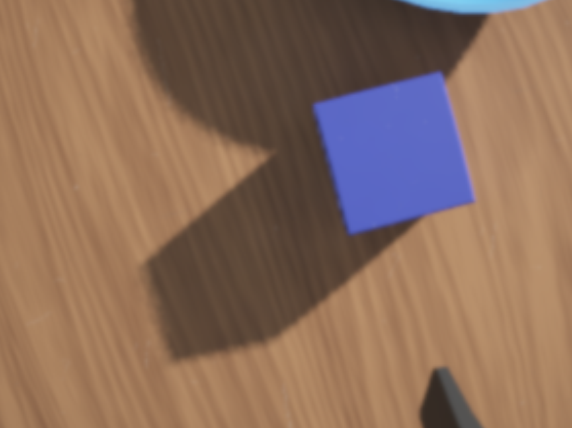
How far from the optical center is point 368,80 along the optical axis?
221 millimetres

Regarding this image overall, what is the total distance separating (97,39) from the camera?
22.7 cm

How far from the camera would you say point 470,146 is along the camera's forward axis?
0.219 metres

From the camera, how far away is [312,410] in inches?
9.12

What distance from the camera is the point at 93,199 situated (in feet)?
0.761

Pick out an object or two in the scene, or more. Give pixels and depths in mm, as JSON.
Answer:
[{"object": "block", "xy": [394, 154], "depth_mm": 178}]

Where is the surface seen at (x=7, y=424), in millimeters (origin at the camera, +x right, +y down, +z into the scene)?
(-144, 111, 244)

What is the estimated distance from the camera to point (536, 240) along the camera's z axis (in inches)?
8.66

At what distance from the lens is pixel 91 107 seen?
229 millimetres

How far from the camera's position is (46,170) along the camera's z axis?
233 millimetres

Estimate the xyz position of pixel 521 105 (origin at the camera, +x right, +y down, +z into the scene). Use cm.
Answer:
(10.1, -4.6, 21.7)
